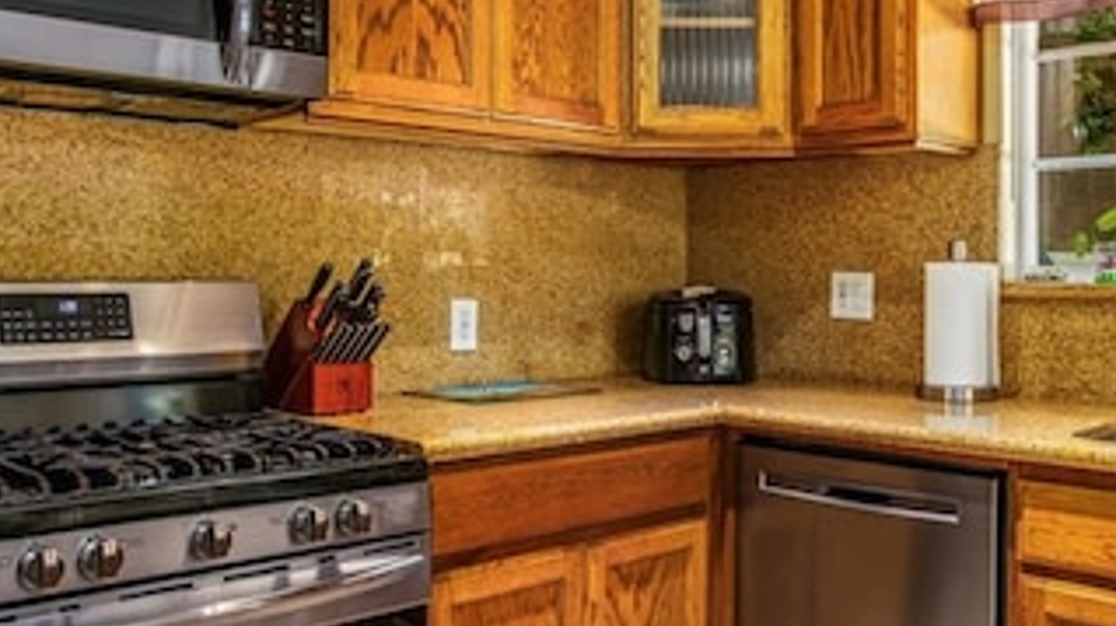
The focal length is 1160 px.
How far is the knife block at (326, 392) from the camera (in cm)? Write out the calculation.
Opposite edges: (283, 393), (374, 392)
True span ≈ 17.5 cm
Span in pixels = √((374 - 283)² + (393 - 392)²) = 91 px
Depth = focal length × true span / span in pixels = 1160 × 17.5 / 91 = 223.1 cm
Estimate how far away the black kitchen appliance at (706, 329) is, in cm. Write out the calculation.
Opposite edges: (644, 335), (754, 335)
True span ≈ 26.9 cm
Span in pixels = 754 - 644 = 110 px
Depth = focal length × true span / span in pixels = 1160 × 26.9 / 110 = 283.7 cm
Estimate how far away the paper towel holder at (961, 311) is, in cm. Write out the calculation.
Opposite edges: (961, 239), (961, 404)
True span ≈ 34.9 cm
Span in pixels = 404 - 239 = 165 px
Depth = focal length × true span / span in pixels = 1160 × 34.9 / 165 = 245.4 cm
